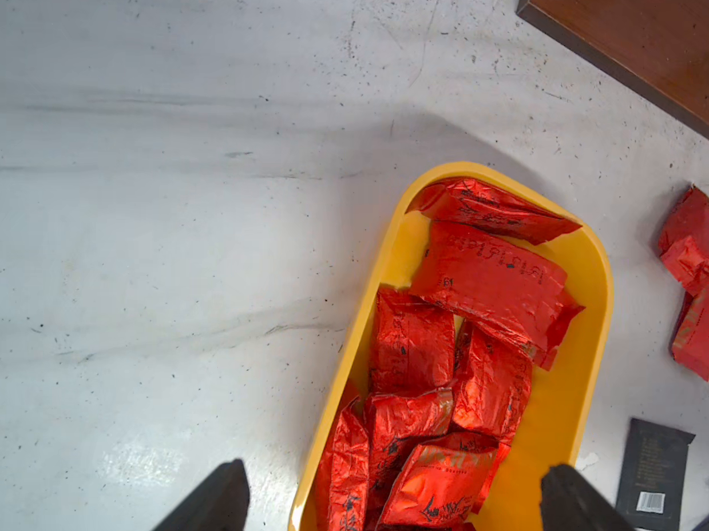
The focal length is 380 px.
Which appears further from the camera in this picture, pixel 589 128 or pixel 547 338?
pixel 589 128

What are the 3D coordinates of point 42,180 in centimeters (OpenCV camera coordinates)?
(-16.9, -4.4, 23.6)

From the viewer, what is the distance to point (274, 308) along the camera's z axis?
0.258 meters

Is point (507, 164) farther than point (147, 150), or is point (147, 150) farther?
point (507, 164)

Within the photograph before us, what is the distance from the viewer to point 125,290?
0.793 ft

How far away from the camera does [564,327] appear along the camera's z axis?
0.247m

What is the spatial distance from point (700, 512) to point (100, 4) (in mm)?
615

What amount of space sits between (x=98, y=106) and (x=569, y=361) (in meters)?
0.331

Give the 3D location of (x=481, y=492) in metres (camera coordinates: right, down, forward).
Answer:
(0.095, 0.158, 0.274)

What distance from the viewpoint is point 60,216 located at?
237 mm

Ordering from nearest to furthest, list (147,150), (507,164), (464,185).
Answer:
(464,185) → (147,150) → (507,164)

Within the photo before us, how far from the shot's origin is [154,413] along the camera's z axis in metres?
0.243

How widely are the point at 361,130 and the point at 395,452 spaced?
20.0 centimetres

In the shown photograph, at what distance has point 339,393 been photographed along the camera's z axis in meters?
0.199

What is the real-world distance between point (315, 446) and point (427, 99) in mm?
233

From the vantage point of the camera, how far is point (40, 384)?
0.232 metres

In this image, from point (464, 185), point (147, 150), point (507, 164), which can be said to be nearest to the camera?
point (464, 185)

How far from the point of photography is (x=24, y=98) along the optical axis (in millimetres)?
235

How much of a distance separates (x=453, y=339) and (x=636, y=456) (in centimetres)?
22.0

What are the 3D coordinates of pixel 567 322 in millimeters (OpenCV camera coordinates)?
(147, 36, 248)

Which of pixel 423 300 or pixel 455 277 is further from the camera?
pixel 423 300

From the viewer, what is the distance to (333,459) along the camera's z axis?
0.680ft

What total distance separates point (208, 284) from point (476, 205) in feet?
0.558
